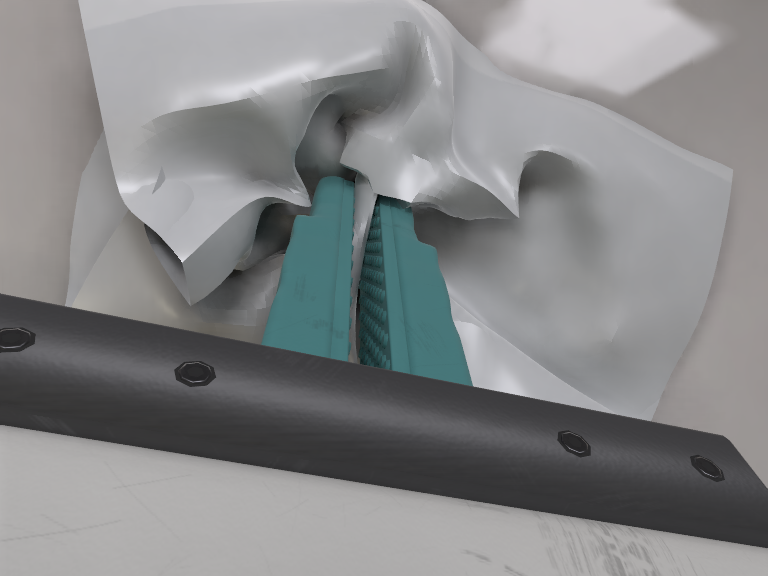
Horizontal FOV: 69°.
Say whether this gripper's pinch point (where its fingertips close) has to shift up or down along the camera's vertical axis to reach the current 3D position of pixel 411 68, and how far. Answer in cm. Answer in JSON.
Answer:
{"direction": "up", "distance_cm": 4.3}

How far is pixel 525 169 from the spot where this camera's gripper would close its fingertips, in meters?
0.060

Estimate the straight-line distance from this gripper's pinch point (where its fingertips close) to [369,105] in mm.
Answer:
36

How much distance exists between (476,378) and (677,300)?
0.094 m

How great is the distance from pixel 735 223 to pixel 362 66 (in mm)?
169

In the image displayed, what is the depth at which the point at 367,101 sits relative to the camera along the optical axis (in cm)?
17.1

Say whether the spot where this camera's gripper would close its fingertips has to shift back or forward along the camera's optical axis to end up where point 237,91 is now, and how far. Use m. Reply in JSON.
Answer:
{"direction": "back", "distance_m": 0.042}

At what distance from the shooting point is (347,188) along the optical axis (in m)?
0.170

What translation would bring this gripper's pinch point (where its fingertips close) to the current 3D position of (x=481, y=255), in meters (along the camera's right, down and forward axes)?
(0.044, 0.011, 0.017)

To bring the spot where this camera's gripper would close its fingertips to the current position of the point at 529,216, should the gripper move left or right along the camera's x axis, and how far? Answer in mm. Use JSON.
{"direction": "right", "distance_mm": 60}

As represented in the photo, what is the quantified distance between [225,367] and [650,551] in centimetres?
5.4

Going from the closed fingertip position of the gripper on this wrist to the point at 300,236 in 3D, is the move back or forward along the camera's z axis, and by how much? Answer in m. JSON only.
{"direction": "back", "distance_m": 0.052}

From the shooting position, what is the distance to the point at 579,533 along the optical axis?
0.061 meters

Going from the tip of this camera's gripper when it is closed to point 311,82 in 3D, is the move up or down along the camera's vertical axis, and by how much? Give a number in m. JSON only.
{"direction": "up", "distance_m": 0.031}

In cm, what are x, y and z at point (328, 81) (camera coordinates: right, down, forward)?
(-1.5, -5.5, 14.9)

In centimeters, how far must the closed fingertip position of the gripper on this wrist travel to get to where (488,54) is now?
8.3

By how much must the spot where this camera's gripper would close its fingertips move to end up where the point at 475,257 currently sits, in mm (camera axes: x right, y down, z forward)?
(42, 12, 17)

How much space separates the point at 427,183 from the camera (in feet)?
0.541

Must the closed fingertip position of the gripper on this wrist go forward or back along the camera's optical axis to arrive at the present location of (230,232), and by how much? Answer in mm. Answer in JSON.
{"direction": "back", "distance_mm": 42}

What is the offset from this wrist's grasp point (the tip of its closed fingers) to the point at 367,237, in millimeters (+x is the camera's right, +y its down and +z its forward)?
(4, 8, -15)
